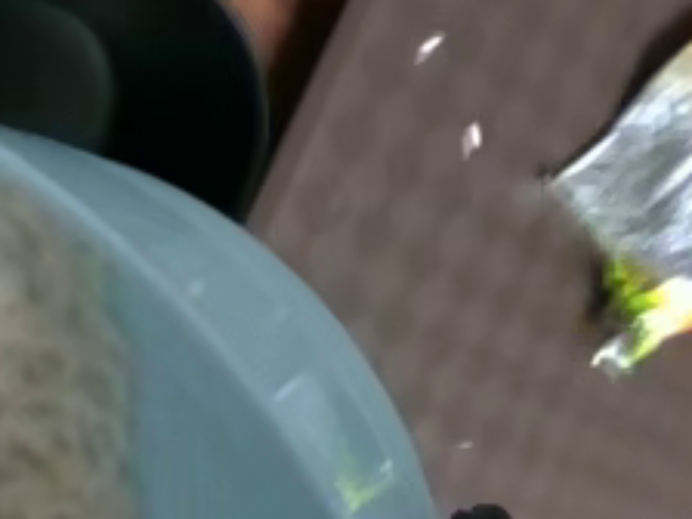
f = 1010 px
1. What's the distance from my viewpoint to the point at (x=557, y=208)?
28.2 cm.
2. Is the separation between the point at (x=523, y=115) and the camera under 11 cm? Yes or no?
No.
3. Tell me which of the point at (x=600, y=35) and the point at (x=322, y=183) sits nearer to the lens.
The point at (x=322, y=183).
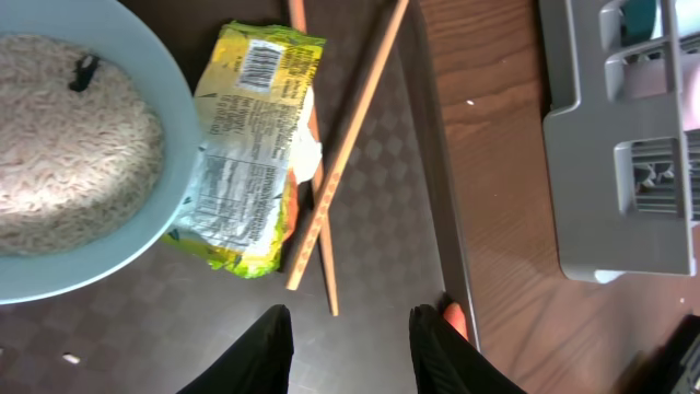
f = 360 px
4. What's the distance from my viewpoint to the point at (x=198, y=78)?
19.3 cm.
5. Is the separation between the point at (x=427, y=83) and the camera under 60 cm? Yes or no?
Yes.
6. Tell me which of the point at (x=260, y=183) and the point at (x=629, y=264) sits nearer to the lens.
The point at (x=260, y=183).
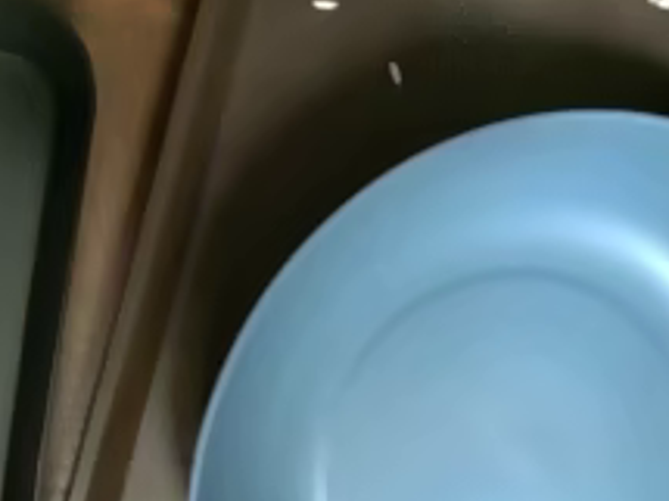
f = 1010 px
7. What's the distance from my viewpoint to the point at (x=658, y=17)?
31.2 cm.
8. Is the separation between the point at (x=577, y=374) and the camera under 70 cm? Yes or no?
Yes.
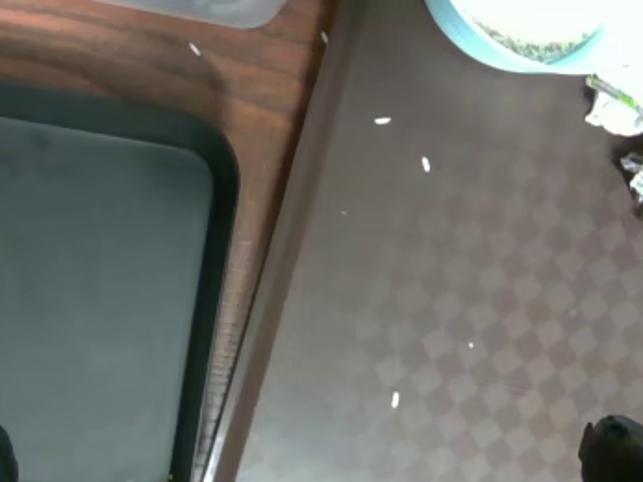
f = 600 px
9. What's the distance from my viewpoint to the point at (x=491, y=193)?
28.3 cm.
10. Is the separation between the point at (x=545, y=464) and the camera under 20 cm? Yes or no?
No.
